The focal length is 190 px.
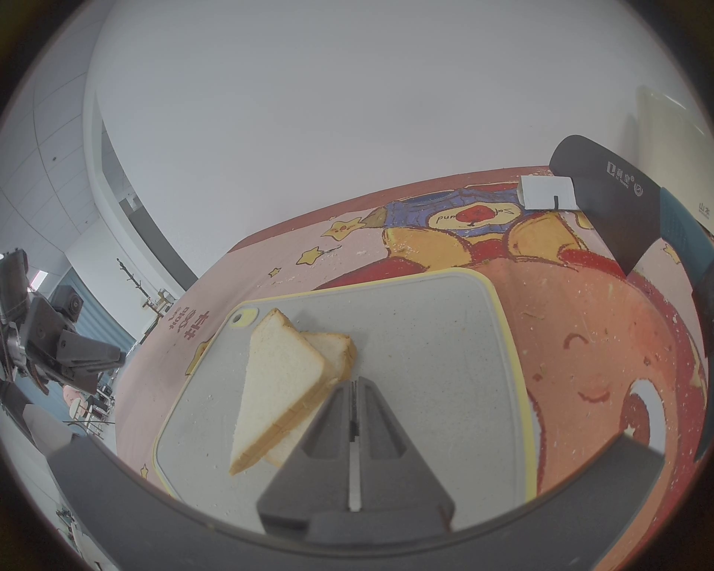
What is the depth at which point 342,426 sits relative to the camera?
6.0cm

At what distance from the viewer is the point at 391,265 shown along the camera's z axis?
164 millimetres

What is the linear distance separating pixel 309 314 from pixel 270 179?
0.436 m

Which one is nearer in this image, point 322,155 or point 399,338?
point 399,338

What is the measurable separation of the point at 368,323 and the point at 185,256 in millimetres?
1406

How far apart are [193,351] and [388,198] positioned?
359mm

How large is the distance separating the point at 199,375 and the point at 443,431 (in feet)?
0.680

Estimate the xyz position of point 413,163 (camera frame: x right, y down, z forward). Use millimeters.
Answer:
(102, -217, 303)

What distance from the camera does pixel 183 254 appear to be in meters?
0.967

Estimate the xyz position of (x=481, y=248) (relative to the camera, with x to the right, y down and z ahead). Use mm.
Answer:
(99, -29, 136)

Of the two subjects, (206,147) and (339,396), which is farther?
(206,147)

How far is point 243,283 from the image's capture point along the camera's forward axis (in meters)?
0.274

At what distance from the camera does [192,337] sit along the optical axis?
0.218 meters

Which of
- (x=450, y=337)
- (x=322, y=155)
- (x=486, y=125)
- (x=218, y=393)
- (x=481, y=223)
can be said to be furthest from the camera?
(x=322, y=155)

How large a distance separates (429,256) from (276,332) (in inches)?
5.04

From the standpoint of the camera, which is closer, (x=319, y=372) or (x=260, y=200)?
(x=319, y=372)

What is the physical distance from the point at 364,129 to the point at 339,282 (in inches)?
11.82

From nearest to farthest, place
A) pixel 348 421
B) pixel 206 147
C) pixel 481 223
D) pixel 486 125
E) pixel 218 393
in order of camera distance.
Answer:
pixel 348 421 < pixel 218 393 < pixel 481 223 < pixel 486 125 < pixel 206 147

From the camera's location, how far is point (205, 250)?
2.631 feet

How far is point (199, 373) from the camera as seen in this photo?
0.148 metres

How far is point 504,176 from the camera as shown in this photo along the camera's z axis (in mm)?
224

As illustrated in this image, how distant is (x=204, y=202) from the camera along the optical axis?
1.862 feet

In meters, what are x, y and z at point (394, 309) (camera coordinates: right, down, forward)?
(0.024, 0.016, 0.122)
